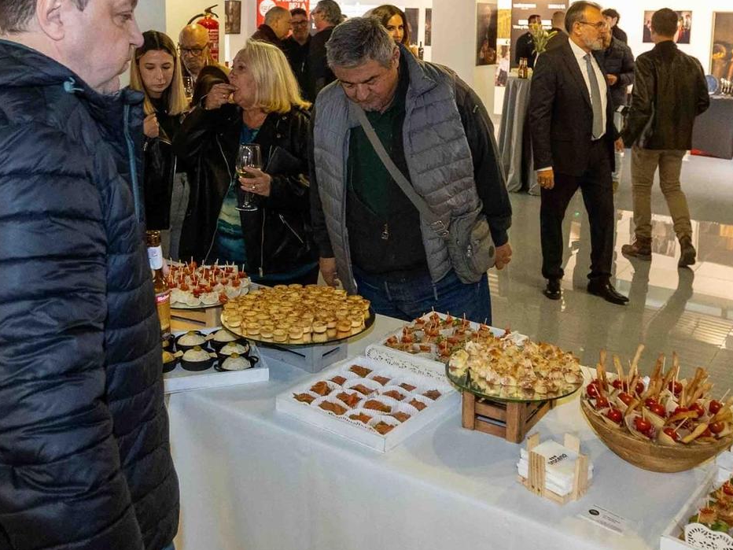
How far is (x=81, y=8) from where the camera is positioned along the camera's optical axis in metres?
1.26

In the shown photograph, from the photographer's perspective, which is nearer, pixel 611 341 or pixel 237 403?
pixel 237 403

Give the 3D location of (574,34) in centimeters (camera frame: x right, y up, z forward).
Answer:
(135, 156, 514)

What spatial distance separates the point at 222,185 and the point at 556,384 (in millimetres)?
2081

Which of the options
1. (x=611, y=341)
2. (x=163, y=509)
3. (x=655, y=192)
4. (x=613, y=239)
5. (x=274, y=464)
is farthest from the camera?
(x=655, y=192)

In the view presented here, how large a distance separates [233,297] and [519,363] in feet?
3.66

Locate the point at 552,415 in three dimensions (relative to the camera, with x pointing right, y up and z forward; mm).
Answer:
(459, -338, 2023)

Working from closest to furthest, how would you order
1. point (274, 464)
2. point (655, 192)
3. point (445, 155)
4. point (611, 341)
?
point (274, 464)
point (445, 155)
point (611, 341)
point (655, 192)

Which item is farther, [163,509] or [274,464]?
[274,464]

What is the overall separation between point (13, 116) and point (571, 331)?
4003 mm

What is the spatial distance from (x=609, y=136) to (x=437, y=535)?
4.97m

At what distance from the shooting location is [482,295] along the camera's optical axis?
10.1 ft

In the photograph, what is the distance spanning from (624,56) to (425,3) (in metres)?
10.7

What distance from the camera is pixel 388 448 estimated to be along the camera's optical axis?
1.86m

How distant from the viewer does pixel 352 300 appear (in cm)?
252

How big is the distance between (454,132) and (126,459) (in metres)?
1.72

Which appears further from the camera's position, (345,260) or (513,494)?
(345,260)

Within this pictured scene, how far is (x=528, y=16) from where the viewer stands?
15.7 metres

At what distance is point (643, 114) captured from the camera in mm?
5878

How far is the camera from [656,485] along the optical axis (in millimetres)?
1702

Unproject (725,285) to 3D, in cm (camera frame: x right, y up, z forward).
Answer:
(252, -7, 559)

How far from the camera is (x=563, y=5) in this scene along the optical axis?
15145mm

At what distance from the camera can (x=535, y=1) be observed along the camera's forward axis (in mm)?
15587
